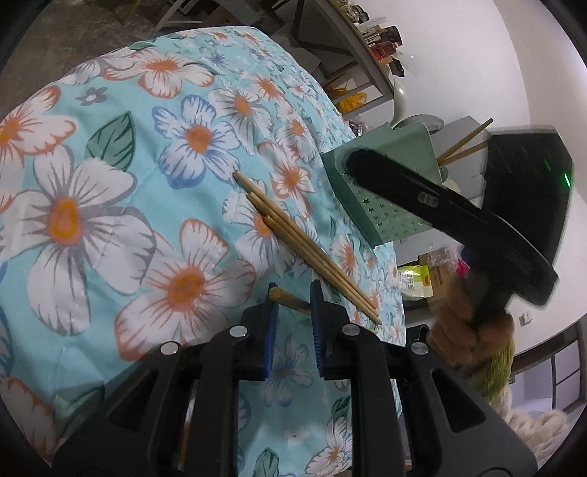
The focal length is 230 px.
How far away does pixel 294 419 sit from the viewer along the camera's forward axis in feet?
0.339

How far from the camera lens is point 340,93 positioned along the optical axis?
1.612 metres

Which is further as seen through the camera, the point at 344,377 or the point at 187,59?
the point at 187,59

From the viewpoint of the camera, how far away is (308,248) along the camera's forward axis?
0.169 metres

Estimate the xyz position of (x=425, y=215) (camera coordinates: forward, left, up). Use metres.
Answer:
(0.093, -0.061, 0.008)

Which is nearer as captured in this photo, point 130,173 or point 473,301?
point 130,173

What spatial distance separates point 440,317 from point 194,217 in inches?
7.63

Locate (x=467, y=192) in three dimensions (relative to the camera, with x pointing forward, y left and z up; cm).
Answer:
(179.4, -176.9, 41.8)

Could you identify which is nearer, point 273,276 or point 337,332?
point 337,332

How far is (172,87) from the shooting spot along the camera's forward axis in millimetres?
98

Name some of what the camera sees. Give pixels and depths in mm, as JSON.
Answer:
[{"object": "cloth", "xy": [146, 206], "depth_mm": 79}]

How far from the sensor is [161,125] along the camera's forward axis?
0.091 m

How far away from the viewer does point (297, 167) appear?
0.653 feet

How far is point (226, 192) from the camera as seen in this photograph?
12.0cm

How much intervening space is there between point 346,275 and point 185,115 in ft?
0.606

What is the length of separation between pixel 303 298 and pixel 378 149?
18.4 centimetres

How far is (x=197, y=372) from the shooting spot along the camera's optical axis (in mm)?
63

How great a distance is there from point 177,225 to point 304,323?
10.0cm
